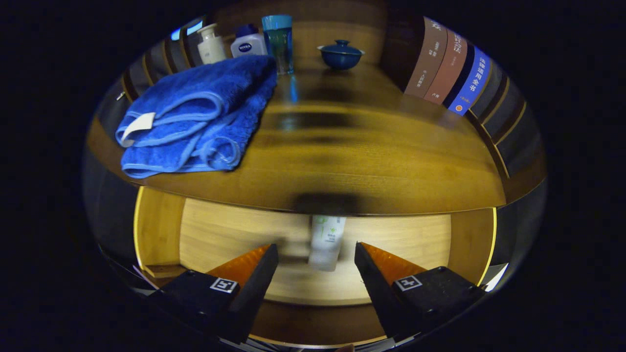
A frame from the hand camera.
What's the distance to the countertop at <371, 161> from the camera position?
0.124 m
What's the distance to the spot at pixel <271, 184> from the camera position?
0.116 m
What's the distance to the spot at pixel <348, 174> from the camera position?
0.119 m
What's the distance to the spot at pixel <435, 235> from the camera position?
0.197 m
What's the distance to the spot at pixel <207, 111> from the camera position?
0.089 m
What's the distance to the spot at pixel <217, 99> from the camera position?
0.081 m
